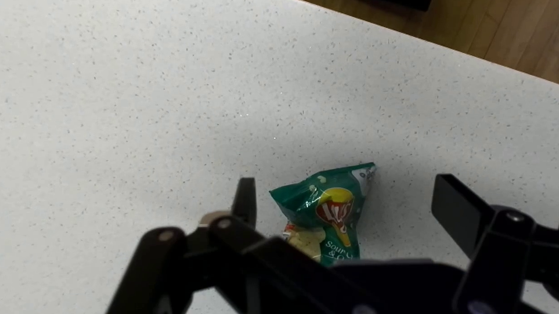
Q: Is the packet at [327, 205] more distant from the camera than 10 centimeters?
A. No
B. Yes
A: B
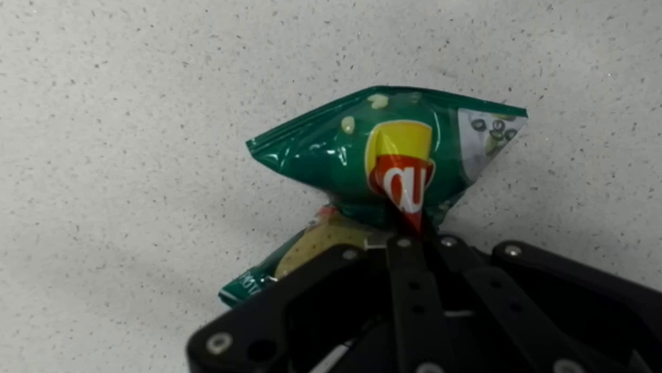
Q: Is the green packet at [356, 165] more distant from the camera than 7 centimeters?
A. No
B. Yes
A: B
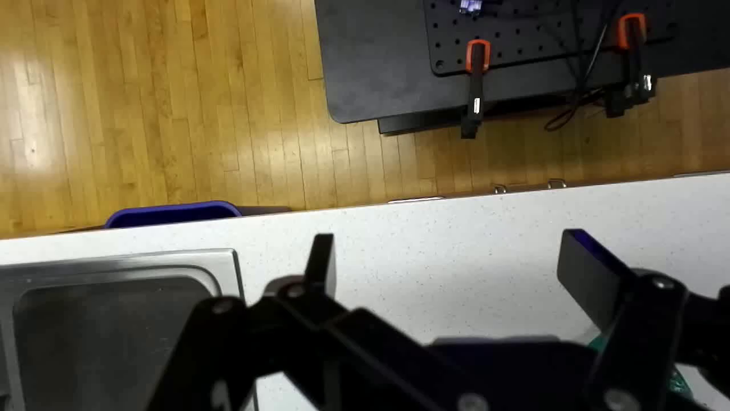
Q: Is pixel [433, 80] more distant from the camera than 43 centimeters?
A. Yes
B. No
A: A
